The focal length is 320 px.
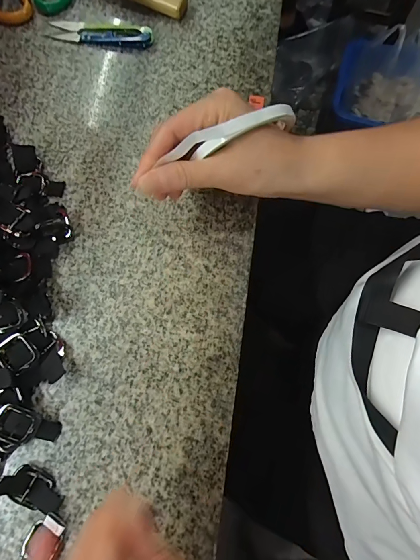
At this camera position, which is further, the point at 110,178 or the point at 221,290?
the point at 110,178

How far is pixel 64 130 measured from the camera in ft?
1.063

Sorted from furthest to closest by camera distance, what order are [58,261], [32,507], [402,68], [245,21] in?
[402,68], [245,21], [58,261], [32,507]

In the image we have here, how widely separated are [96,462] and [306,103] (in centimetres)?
133.1

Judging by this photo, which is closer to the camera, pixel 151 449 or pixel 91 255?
pixel 151 449

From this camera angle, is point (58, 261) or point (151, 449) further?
point (58, 261)

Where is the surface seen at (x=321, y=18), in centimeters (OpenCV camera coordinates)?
(45.6, -107.1, 131.4)

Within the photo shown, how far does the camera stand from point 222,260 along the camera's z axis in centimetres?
28.7

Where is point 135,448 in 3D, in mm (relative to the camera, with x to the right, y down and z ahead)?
(-57, 130, 249)

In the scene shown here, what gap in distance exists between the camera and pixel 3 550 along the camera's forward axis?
0.233 meters

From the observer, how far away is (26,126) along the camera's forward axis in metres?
0.325

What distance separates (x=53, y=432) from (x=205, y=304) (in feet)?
0.511

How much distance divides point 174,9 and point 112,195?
220mm

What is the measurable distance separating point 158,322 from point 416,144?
27.3 cm

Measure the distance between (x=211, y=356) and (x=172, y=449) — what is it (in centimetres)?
7.6

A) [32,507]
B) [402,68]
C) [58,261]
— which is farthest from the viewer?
[402,68]

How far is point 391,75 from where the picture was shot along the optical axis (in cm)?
108.0

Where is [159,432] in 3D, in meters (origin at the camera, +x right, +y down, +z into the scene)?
(-0.040, 0.120, 0.251)

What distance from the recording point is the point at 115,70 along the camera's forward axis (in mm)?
342

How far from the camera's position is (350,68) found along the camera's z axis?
1122mm

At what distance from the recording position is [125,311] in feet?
0.907

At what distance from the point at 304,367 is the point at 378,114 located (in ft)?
3.146

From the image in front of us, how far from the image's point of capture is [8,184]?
0.971 ft
